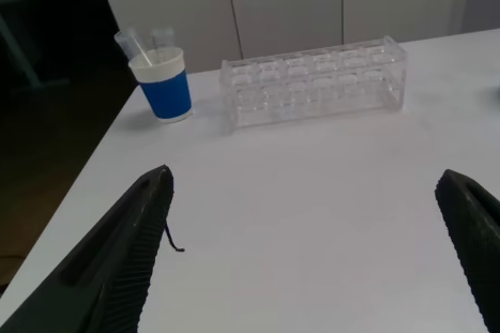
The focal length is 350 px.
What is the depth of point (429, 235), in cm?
30.4
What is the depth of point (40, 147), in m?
2.230
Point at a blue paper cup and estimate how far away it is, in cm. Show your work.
Pixel: (161, 74)
Edge pixels: (154, 51), (166, 122)
Size in pixels = √((166 − 154)² + (122 − 51)²) = 72 px
Actual size ≈ 10.1 cm
Distance = focal length × actual size ÷ size in pixels = 350 × 10.1 ÷ 72 = 49.1 cm
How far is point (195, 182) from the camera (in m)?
0.407
